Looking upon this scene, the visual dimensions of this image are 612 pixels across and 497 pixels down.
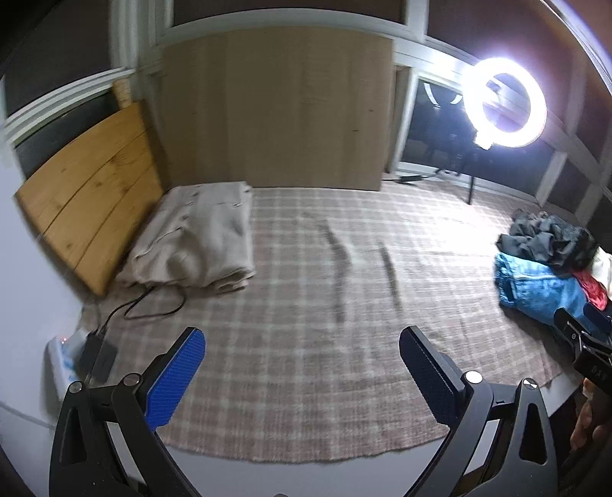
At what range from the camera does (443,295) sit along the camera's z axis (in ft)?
1.168

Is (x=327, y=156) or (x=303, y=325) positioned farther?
(x=327, y=156)

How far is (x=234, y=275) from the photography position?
34.7cm

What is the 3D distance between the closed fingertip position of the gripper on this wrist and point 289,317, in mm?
201

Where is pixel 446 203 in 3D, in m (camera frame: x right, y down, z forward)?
(0.400, -0.146, 0.560)

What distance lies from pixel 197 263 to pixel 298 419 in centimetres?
27.1

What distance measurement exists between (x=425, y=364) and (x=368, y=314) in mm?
260

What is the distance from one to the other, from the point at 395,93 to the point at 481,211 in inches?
16.75

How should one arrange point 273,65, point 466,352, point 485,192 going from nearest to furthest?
point 466,352 → point 273,65 → point 485,192

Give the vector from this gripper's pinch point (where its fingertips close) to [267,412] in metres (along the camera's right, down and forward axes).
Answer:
(-0.042, 0.150, 0.103)

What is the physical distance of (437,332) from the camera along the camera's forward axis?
309mm

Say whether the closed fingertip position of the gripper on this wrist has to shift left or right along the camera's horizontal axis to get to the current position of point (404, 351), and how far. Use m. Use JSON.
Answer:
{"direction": "right", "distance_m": 0.048}

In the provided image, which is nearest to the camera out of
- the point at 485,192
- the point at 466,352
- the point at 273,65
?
the point at 466,352

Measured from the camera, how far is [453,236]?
0.465 m

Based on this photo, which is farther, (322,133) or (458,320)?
(322,133)

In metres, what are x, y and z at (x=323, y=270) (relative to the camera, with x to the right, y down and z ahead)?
(0.034, 0.024, 0.383)

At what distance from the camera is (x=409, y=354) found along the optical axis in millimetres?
92

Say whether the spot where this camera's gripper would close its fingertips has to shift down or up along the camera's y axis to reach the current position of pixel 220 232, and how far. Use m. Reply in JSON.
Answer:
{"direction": "up", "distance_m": 0.075}

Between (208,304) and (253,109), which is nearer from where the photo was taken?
(208,304)

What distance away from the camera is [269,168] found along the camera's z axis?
54.6 cm

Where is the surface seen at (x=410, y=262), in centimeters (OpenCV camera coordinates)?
(19.7, 1.3, 40.3)

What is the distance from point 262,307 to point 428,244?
350 mm

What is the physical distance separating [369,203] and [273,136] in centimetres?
27.3

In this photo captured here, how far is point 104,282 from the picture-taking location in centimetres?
33.1

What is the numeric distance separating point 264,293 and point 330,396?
0.578 ft

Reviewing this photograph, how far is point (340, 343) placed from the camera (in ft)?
0.978

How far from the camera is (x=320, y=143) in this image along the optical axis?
510mm
